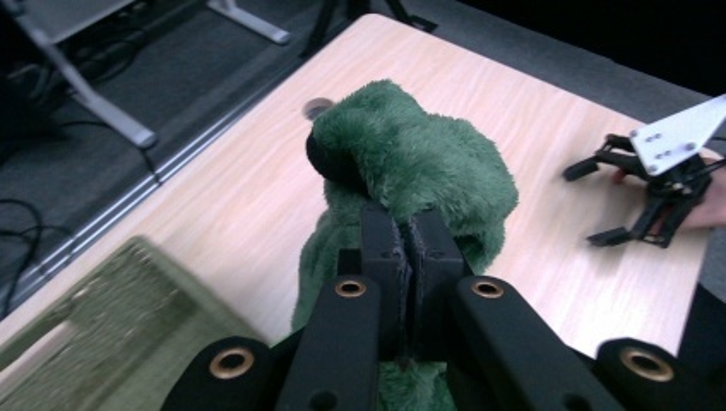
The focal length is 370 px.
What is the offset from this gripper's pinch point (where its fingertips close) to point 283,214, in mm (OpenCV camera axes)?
(-110, 4, 356)

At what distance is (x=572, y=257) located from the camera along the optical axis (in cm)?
43.2

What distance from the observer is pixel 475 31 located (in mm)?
1676

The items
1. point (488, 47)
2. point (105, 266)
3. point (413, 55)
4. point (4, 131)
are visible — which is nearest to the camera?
point (105, 266)

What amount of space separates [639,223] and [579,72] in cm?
140.4

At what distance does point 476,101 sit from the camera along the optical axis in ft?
1.84

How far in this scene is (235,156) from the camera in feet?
1.70

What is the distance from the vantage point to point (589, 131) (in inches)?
20.78

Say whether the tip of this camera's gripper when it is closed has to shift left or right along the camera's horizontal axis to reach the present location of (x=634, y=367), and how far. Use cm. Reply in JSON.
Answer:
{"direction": "right", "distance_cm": 3.1}

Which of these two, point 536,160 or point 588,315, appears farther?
point 536,160

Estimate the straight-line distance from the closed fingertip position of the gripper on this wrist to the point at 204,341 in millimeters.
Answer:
353

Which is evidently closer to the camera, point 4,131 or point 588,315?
point 588,315

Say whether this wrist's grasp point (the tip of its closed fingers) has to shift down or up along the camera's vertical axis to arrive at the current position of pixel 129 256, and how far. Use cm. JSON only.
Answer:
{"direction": "down", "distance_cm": 3.7}

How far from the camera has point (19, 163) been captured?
4.641ft

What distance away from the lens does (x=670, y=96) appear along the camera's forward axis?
56.87 inches

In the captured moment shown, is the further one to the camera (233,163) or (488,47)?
(488,47)

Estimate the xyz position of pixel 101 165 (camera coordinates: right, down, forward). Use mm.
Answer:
(-997, -155, 1408)

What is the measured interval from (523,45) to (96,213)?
1.83 metres

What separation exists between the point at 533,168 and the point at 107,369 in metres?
0.55

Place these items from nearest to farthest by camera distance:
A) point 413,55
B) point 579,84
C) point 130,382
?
point 130,382
point 413,55
point 579,84

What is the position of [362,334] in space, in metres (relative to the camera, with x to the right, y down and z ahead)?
(0.000, 0.021, 0.060)

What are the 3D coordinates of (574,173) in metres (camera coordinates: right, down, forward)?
(0.267, -0.041, 0.467)

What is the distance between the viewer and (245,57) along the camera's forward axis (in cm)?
169.3

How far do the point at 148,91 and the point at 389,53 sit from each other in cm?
140.7

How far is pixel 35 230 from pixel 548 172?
5.223ft

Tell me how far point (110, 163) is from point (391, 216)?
1639 mm

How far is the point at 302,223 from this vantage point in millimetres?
462
